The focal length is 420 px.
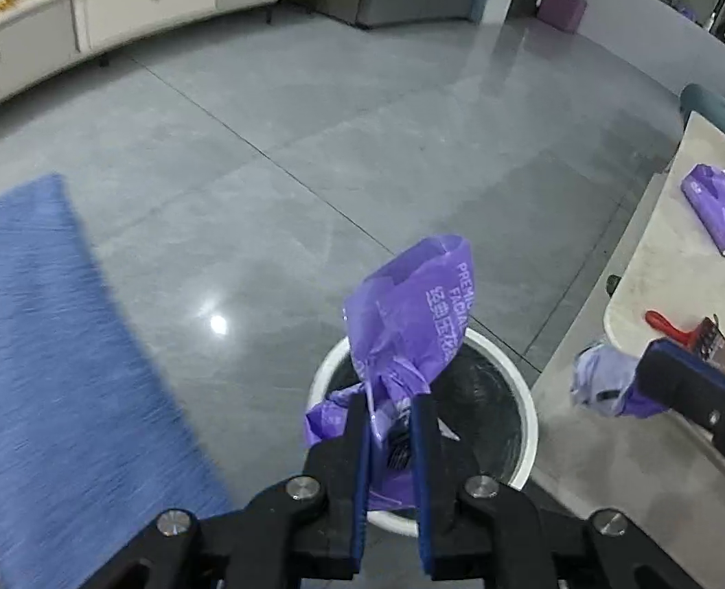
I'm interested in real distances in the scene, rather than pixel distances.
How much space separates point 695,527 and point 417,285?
445 millimetres

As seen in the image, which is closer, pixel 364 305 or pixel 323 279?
pixel 364 305

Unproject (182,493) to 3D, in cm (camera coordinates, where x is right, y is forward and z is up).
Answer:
(-8.1, 15.9, -8.7)

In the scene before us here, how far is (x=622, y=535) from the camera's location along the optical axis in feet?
0.180

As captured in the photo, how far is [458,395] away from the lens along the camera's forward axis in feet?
1.741

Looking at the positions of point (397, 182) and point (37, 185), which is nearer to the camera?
point (37, 185)

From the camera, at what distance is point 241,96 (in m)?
1.195

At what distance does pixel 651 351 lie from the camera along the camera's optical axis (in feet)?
0.447

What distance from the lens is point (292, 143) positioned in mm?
1074

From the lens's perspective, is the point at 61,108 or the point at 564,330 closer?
the point at 564,330

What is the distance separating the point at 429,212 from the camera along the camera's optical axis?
98.9 cm

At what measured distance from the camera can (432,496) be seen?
3.00 inches

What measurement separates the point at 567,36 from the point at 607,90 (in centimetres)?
106.7

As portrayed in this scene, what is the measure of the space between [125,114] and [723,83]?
397.4 centimetres

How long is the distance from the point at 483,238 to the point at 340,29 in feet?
4.498

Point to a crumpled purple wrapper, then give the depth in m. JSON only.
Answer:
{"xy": [408, 307], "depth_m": 0.142}

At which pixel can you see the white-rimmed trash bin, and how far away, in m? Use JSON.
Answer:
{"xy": [525, 417], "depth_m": 0.428}

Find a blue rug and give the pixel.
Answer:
[0,314]

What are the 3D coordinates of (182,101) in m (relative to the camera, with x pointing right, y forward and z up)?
(-0.576, 1.149, 0.604)

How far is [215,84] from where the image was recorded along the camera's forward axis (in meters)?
1.230
